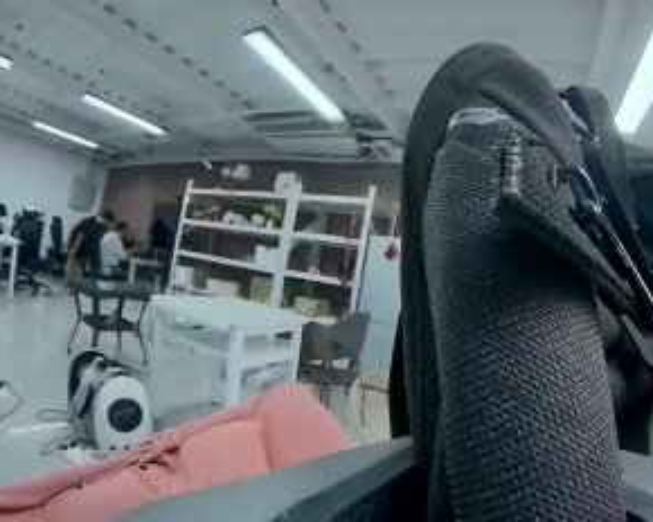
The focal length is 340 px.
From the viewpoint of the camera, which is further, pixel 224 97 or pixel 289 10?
pixel 224 97

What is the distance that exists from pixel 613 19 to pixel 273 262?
381.7 centimetres

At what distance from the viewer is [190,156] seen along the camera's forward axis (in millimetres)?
5879

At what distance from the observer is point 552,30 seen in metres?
1.639

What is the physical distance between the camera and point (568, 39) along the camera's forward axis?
64.60 inches

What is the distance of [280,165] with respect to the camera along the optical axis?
16.697ft

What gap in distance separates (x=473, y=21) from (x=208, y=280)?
13.549 ft

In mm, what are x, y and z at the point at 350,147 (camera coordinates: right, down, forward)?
(237, -1396, 4208)

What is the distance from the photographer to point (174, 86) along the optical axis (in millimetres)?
4194

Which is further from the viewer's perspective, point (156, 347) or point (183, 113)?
point (183, 113)

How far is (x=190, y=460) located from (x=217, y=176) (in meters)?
5.283

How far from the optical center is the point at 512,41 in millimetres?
1911

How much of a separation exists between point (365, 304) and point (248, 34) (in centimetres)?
249.3

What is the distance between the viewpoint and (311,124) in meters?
3.980

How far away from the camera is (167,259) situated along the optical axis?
578.7cm

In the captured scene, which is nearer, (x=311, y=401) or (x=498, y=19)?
(x=311, y=401)

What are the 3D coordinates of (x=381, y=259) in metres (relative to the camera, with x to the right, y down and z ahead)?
(0.529, -0.012, 3.384)

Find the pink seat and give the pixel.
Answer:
(115, 469)
